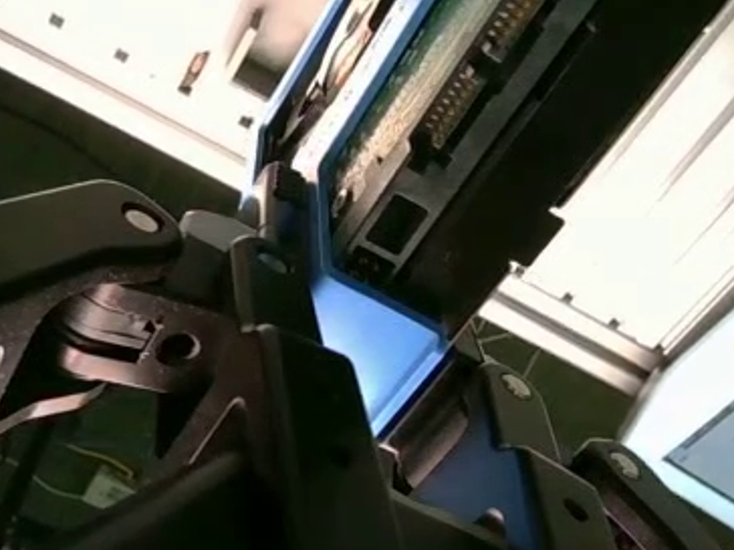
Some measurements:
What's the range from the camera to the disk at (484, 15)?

12.5 centimetres

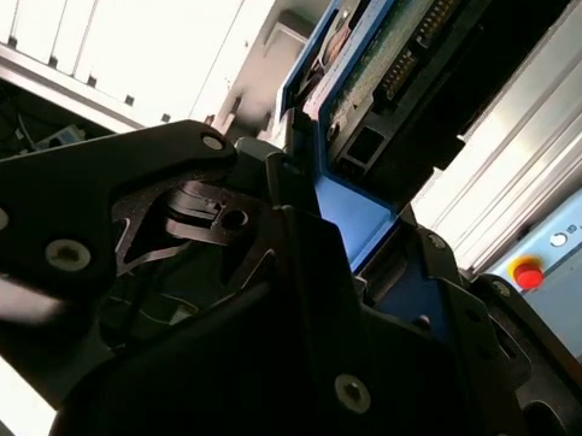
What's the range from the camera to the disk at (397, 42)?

12.6 centimetres

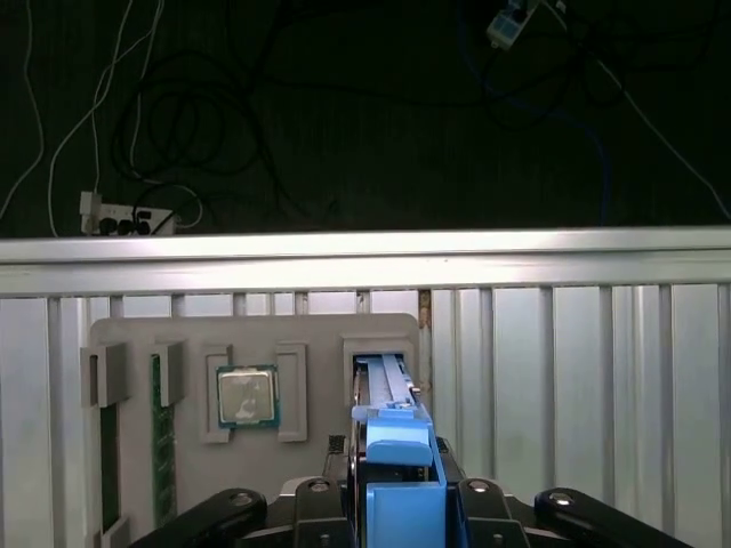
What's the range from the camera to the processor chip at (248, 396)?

27.1 centimetres

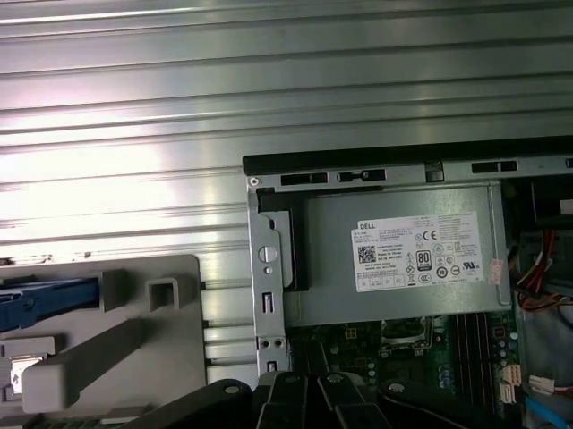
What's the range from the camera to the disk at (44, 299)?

25.5 centimetres

